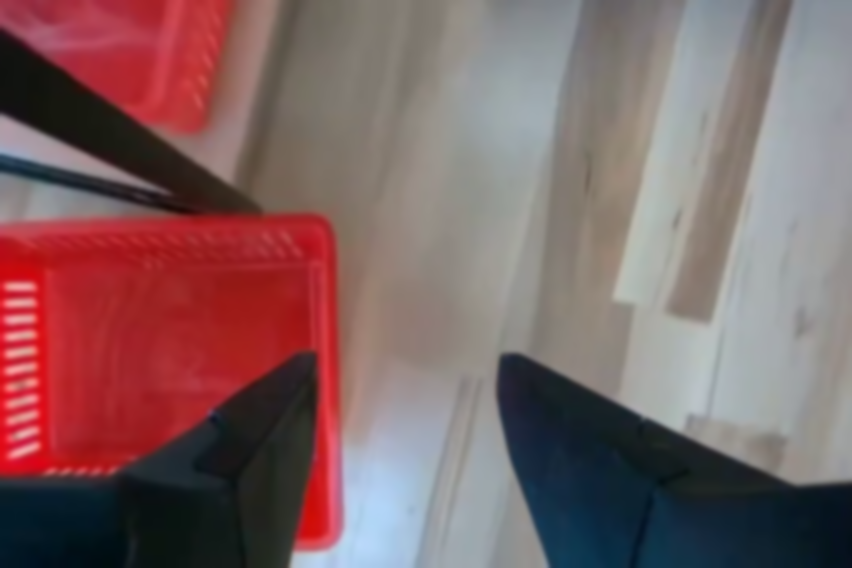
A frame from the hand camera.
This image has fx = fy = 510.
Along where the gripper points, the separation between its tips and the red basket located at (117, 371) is 4.1 inches.
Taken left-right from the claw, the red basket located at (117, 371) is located 4.9 inches left.
